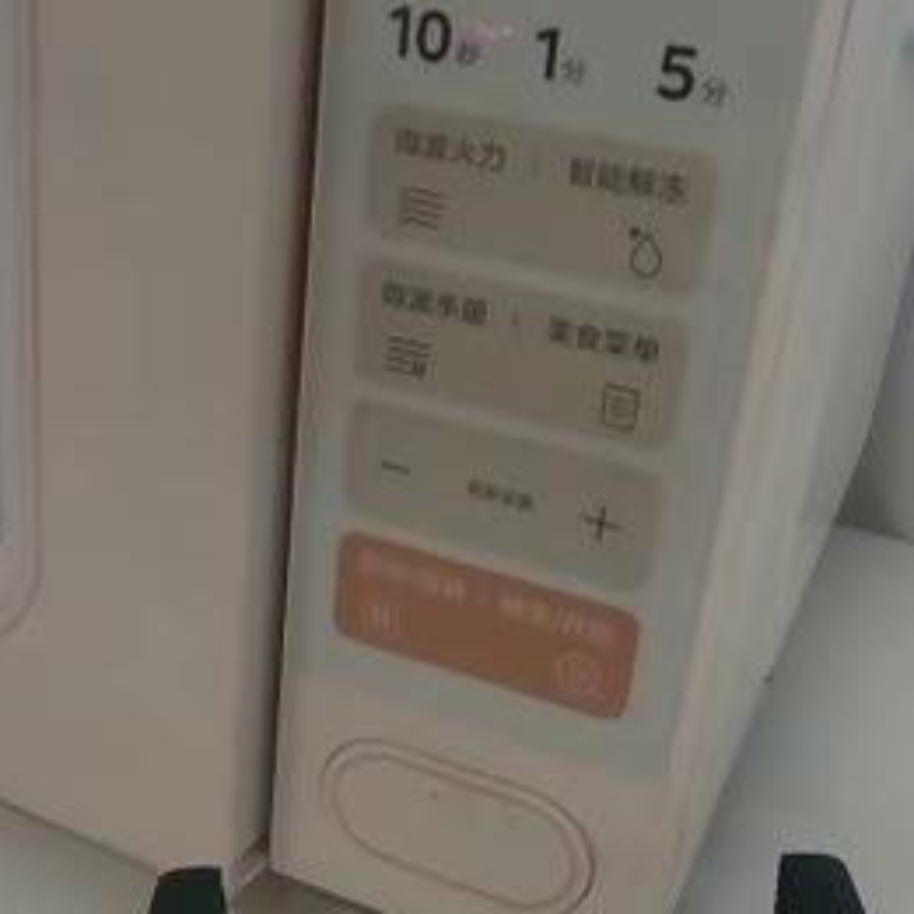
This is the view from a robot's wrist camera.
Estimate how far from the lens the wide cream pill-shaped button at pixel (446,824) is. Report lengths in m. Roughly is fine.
Relative to the camera, the wide cream pill-shaped button at pixel (446,824) sits at a depth of 0.27m.

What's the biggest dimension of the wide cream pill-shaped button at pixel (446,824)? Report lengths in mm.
The overall length of the wide cream pill-shaped button at pixel (446,824) works out to 57mm.

